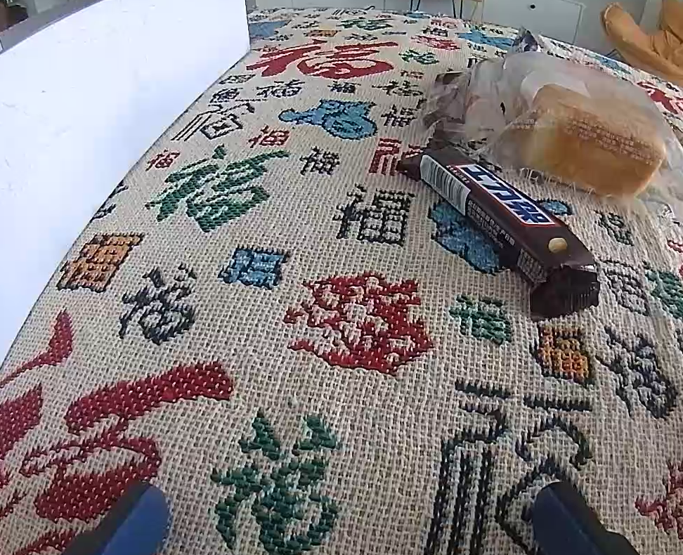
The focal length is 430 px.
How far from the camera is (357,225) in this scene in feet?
0.579

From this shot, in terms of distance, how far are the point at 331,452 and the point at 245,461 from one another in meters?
0.024

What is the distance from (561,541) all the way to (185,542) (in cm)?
9.5

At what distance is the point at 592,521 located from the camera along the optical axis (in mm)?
72

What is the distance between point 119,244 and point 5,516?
0.122 meters

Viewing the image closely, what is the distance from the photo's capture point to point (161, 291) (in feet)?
0.508

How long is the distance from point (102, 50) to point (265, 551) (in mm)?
225

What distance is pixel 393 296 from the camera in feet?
0.493

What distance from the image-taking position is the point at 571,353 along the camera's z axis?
132mm

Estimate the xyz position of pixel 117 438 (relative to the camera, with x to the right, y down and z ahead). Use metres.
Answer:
(-0.069, 0.046, 0.113)

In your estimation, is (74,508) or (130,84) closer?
(74,508)

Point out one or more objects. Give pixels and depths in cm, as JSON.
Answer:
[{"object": "bagged bread loaf", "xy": [580, 141], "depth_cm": 17.7}, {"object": "dark chocolate bar", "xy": [502, 218], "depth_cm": 15.5}]

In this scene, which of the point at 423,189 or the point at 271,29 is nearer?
the point at 423,189

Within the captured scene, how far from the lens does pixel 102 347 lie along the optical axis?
5.40 inches

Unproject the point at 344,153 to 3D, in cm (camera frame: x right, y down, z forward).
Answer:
(0.1, -6.5, 21.9)

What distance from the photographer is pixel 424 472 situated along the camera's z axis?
0.349 feet

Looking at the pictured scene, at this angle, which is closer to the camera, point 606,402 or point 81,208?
point 606,402

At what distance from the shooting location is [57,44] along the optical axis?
0.138 metres
